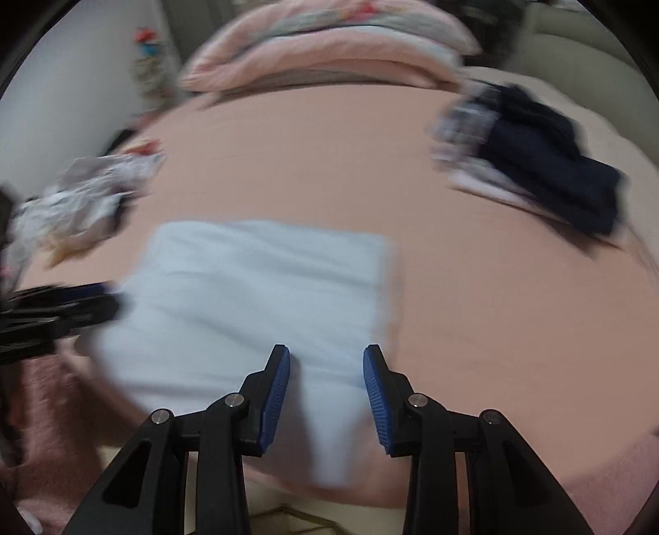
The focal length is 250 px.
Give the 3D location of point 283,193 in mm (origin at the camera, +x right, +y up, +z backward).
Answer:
(-45, 96, -249)

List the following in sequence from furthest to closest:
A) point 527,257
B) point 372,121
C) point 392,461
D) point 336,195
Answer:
point 372,121
point 336,195
point 527,257
point 392,461

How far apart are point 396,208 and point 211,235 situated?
0.157 m

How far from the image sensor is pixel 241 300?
0.156m

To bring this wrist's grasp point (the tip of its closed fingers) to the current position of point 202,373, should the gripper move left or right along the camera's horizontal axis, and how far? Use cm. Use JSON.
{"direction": "left", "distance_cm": 7.3}

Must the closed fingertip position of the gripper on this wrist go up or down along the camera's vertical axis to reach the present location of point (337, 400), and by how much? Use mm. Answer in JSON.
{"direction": "down", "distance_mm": 23}

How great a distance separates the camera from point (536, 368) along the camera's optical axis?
115 millimetres

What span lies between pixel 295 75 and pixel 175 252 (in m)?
0.766

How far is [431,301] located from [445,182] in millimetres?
147

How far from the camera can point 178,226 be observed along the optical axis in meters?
0.195

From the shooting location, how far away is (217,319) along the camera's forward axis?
0.484 ft

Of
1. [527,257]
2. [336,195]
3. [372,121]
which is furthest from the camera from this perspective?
[372,121]

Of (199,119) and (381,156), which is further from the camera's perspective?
(199,119)

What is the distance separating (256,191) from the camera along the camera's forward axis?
0.261m

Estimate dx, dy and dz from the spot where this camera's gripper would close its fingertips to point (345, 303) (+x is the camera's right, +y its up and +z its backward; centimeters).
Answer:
(1.0, 2.6, -2.5)

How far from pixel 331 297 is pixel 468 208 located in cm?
15.7

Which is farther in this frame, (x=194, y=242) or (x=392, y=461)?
(x=194, y=242)

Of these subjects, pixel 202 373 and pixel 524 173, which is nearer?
pixel 202 373

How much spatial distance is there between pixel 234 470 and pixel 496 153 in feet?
0.941

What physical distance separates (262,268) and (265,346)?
5.4cm

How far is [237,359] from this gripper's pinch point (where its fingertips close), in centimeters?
5.2

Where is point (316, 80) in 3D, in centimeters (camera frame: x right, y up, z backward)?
(-3.7, 64.5, -60.4)

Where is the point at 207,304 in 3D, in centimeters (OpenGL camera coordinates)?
(-7.8, -1.2, -15.3)

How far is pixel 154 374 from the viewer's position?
4.90 inches

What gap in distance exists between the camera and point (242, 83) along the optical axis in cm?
61.9

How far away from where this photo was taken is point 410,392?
0.083 m

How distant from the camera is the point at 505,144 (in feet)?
0.555
